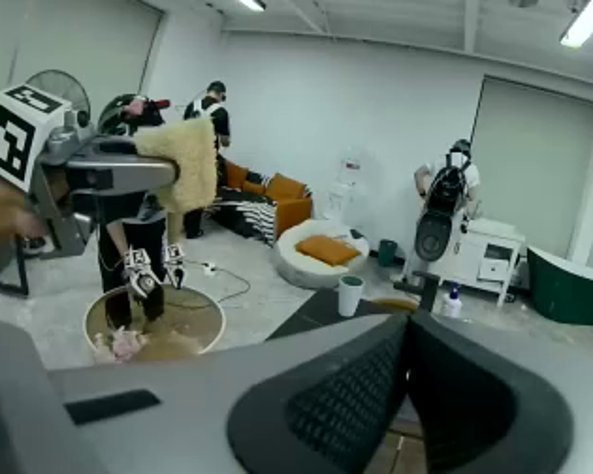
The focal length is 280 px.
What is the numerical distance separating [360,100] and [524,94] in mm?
2096

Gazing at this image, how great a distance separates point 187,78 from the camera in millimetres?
4143

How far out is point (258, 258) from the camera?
10.357 ft

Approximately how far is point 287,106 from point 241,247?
1.983m

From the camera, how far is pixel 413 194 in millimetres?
3176

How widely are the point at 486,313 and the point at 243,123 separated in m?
4.064

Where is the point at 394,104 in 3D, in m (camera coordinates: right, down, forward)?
(1.102, -1.608, 3.074)

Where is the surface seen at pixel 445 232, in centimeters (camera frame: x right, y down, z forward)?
(126.9, -0.4, 227.4)

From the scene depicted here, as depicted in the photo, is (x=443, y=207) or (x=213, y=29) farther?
(x=213, y=29)

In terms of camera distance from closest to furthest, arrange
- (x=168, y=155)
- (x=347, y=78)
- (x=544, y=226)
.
(x=168, y=155) → (x=544, y=226) → (x=347, y=78)

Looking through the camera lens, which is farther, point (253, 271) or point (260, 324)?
point (253, 271)

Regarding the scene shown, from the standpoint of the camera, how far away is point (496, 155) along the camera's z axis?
2651 mm

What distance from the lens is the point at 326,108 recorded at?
3535 mm

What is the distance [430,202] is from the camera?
7.707 ft

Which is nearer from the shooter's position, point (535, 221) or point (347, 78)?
point (535, 221)

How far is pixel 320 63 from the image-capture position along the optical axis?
3.464 meters

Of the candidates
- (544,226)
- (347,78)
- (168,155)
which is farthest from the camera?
(347,78)

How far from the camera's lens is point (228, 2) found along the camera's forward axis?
3.463 m

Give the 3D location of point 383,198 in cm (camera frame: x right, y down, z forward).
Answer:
(103.0, -45.7, 337.4)

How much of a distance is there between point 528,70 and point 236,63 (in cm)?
424.3

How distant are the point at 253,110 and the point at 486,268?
12.389 ft

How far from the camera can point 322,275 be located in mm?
2620

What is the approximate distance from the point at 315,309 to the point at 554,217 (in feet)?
10.687
